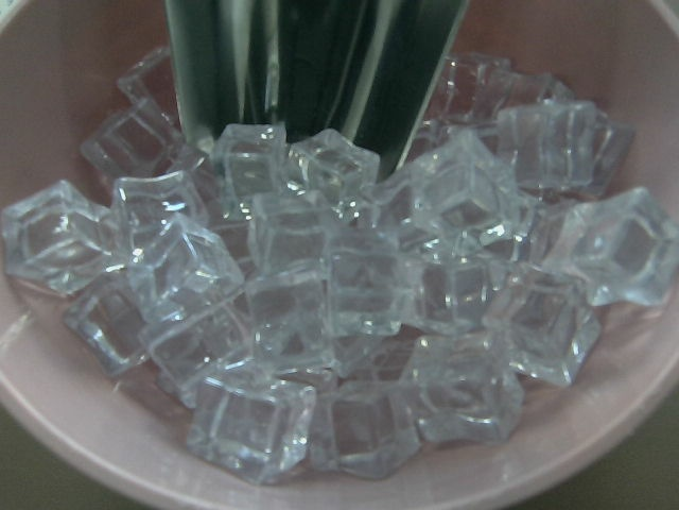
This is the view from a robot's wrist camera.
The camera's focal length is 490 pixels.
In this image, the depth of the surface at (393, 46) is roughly 10.7 centimeters.
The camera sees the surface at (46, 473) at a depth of 18.2 centimeters.
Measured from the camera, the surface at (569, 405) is 9.3 centimeters away.
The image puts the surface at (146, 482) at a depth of 8.2 centimeters.
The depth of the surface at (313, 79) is 11.4 centimeters.
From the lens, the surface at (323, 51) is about 10.9 centimeters away.
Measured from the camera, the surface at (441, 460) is 9.2 centimeters away.
